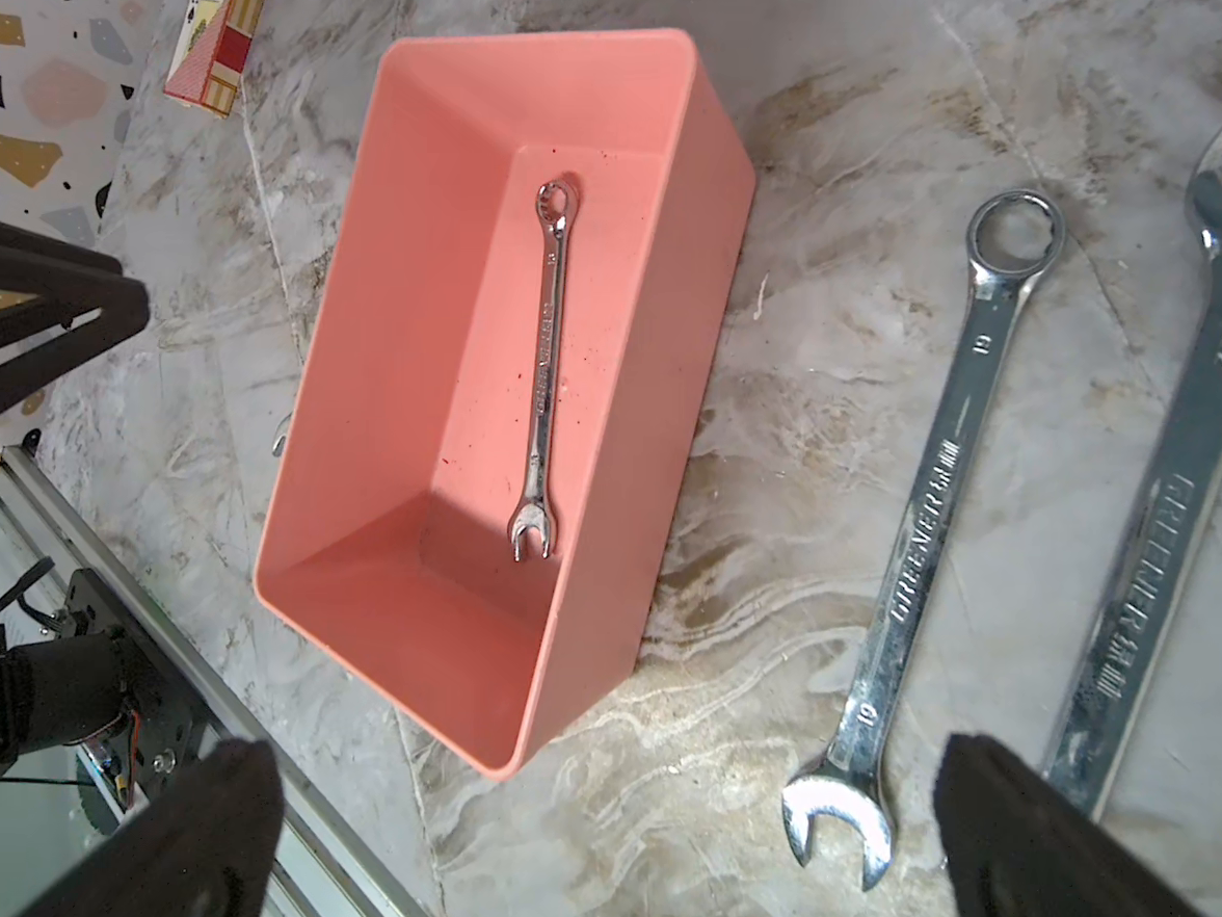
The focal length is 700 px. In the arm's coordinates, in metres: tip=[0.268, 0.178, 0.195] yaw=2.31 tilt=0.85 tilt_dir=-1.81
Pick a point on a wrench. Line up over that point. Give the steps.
Wrench: pixel (838, 786)
Where the gripper would land: (888, 629)
Offset right in the picture: about -0.020 m
Offset up in the picture: about -0.050 m
Picture right, in the arm's axes = (cos(yaw), sin(yaw)) = (cos(2.31), sin(2.31)) = (-0.674, 0.739)
Picture up, in the arm's axes = (-sin(yaw), cos(yaw)) = (-0.739, -0.674)
Move = offset right * picture right + offset up * picture up = -0.020 * (-0.674, 0.739) + (-0.050) * (-0.739, -0.674) = (0.050, 0.019) m
Goal = tip + move = (0.268, 0.178) + (0.050, 0.019) = (0.318, 0.197) m
Distance to move = sqrt(0.050^2 + 0.019^2) = 0.053 m
Lined up already (within 0.02 m)? 0.053 >= 0.02, so no
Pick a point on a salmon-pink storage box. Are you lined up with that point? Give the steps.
Salmon-pink storage box: pixel (484, 639)
Where the gripper would land: (888, 629)
Offset right in the picture: about -0.167 m
Offset up in the picture: about -0.014 m
Picture right, in the arm's axes = (cos(yaw), sin(yaw)) = (cos(2.31), sin(2.31)) = (-0.674, 0.739)
Picture up, in the arm's axes = (-sin(yaw), cos(yaw)) = (-0.739, -0.674)
Move = offset right * picture right + offset up * picture up = -0.167 * (-0.674, 0.739) + (-0.014) * (-0.739, -0.674) = (0.123, -0.114) m
Goal = tip + move = (0.268, 0.178) + (0.123, -0.114) = (0.391, 0.064) m
Distance to move = sqrt(0.123^2 + (-0.114)^2) = 0.168 m
Lined up (within 0.02 m)? 0.168 >= 0.02, so no
